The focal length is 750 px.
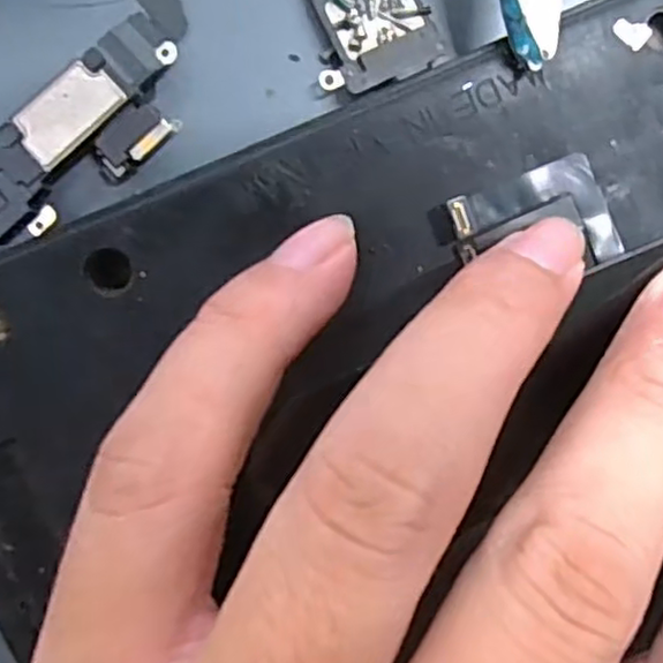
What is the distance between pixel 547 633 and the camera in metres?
0.088

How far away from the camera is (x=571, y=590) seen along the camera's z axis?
9.0 cm

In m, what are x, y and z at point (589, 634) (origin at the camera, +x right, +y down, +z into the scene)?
(0.030, 0.035, 0.089)

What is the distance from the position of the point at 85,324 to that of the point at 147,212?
0.020 metres

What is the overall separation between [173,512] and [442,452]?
33mm

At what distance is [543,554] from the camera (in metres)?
0.092

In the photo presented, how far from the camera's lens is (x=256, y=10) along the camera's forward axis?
0.433 ft

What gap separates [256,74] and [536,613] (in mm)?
98

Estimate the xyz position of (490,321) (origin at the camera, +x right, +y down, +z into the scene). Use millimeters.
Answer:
(21, -2, 98)

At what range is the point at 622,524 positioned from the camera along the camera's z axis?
9.4cm

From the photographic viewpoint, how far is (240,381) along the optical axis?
10.1 cm

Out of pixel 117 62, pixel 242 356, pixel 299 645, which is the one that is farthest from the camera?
pixel 117 62

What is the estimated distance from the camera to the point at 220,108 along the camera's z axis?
5.31 inches

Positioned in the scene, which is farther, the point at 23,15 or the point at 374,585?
the point at 23,15

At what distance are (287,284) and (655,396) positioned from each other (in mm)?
55

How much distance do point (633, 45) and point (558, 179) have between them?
0.085ft

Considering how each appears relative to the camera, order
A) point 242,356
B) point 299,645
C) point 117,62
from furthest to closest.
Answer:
point 117,62
point 242,356
point 299,645

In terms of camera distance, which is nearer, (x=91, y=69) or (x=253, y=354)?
(x=253, y=354)

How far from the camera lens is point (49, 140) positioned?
129mm

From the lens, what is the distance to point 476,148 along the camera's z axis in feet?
0.396

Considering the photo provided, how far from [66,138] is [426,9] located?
0.213ft

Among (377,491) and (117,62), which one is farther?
(117,62)

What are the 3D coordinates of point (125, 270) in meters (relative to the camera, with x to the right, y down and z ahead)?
(-0.032, -0.010, 0.124)
